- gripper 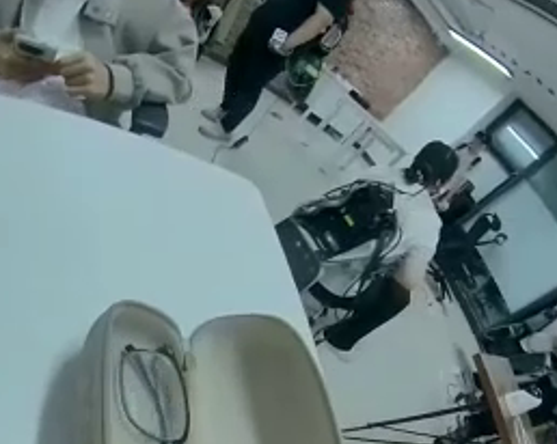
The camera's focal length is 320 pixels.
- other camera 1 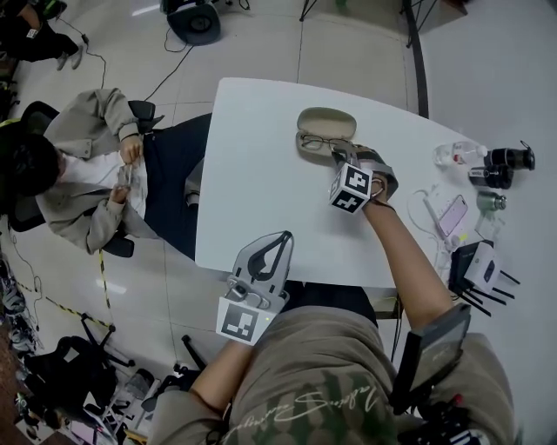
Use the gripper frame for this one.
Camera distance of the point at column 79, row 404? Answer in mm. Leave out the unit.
133

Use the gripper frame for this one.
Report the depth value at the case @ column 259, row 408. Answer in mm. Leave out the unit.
195

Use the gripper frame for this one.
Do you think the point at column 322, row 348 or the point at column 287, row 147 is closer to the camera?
point at column 322, row 348

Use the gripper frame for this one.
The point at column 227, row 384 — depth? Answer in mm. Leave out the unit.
197

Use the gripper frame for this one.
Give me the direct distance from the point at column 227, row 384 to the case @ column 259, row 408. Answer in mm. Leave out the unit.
27

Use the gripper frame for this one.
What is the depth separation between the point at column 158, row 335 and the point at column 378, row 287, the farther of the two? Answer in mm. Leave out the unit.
1383

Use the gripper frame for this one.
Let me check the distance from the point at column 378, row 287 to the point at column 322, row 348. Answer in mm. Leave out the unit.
485

